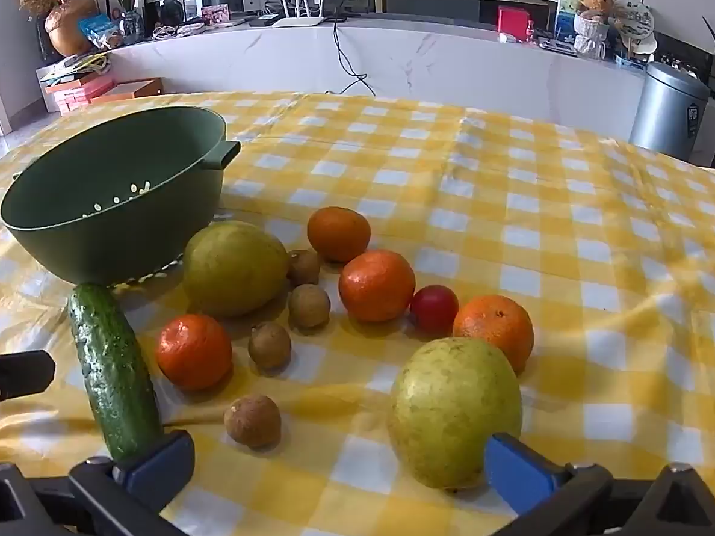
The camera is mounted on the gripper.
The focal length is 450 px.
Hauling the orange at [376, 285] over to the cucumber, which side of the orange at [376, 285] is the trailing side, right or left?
right

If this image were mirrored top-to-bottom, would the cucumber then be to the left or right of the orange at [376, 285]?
left

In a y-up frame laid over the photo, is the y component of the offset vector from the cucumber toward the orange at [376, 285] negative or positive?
positive

